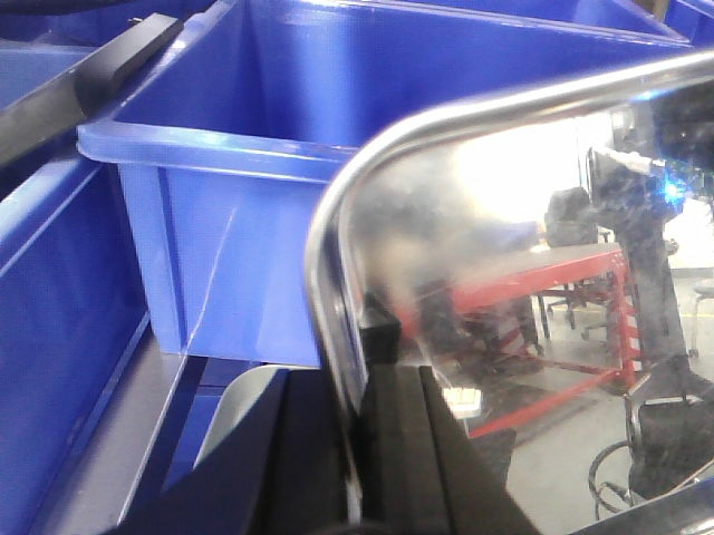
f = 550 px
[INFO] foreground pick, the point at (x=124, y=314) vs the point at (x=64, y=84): the point at (x=64, y=84)
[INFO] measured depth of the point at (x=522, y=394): 14.4 centimetres
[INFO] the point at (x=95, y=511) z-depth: 28.9 centimetres
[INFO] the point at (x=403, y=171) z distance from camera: 11.4 centimetres
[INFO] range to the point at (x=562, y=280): 13.7 centimetres
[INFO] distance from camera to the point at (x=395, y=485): 7.4 centimetres
